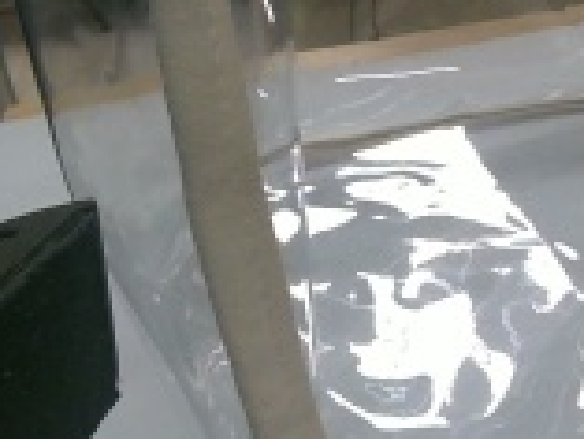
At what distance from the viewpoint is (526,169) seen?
12.40 inches

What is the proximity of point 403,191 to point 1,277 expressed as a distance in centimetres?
24.4

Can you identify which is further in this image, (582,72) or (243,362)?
(582,72)

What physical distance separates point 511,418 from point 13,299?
154mm

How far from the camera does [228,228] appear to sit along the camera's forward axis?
0.362 feet

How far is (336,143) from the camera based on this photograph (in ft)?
1.13

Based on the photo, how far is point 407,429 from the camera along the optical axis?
20.5cm

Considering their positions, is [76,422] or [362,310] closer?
[76,422]

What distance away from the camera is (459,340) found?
231 millimetres

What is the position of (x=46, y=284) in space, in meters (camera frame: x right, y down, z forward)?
(-0.024, 0.006, 0.085)

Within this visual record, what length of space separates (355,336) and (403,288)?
2.9 centimetres

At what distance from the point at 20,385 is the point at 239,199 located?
4.0 cm

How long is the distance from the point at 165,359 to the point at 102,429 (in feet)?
0.09

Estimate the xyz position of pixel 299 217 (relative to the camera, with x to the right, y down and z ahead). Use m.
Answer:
(0.004, -0.001, 0.290)

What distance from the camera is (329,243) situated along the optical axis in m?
0.29

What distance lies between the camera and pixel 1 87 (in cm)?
197.4

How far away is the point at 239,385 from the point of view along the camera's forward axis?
0.12 meters

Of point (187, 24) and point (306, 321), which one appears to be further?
point (306, 321)

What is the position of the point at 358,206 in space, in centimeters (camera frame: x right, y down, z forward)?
(2.6, -0.5, 30.6)

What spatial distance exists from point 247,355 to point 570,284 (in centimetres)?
16.2

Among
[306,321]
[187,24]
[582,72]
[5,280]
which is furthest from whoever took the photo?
[582,72]

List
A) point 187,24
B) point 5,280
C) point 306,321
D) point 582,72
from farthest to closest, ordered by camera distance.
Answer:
point 582,72
point 306,321
point 187,24
point 5,280

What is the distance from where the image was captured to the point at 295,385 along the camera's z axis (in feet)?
0.38
